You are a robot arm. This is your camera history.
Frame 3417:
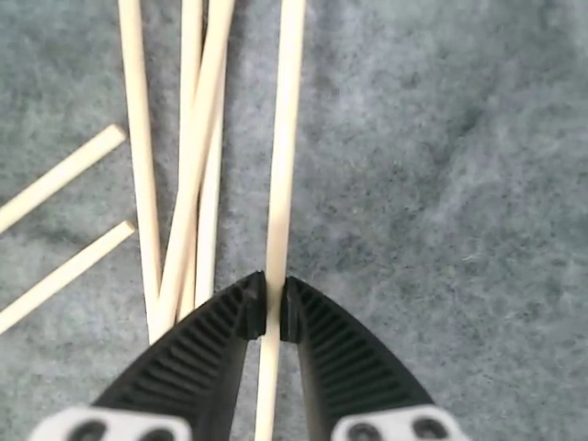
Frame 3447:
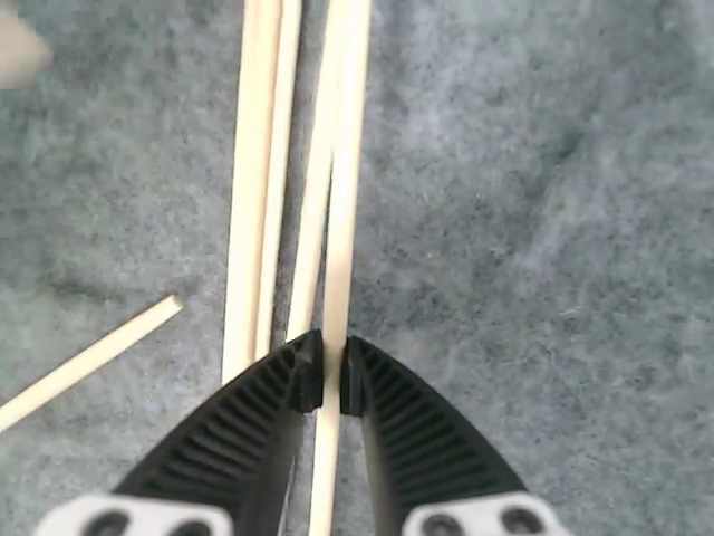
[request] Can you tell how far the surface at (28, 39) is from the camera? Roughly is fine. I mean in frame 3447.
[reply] 13 cm
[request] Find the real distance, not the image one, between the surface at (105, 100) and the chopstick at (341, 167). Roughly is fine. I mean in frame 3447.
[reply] 6 cm
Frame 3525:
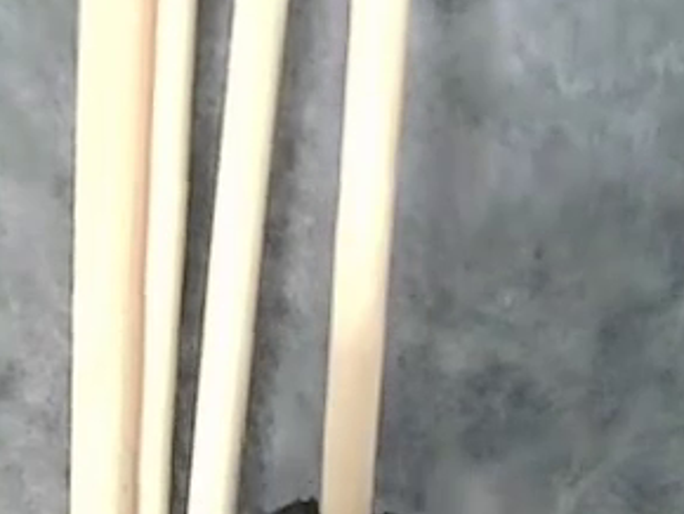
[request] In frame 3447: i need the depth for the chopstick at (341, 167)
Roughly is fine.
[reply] 12 cm
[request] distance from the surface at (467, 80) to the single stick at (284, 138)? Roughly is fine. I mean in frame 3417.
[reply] 6 cm
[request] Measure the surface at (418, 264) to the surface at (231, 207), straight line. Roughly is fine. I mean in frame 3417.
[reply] 6 cm
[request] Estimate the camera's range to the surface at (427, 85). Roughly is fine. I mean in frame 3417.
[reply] 12 cm
